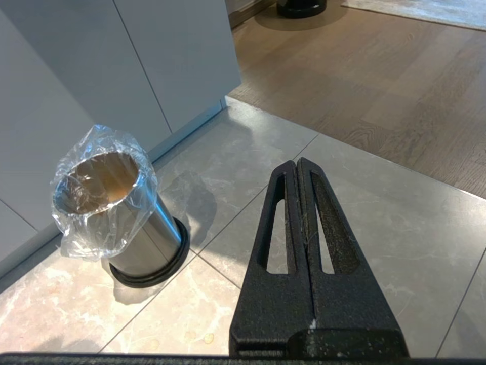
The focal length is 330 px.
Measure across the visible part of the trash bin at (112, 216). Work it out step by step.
Actual size ≈ 35.7 cm
Endpoints: (81, 160), (151, 285)
Size in the image = √((151 - 81)² + (285 - 160)²) = 143 px
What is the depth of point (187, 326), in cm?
76.9
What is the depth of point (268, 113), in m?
1.268
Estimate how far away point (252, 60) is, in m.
1.552
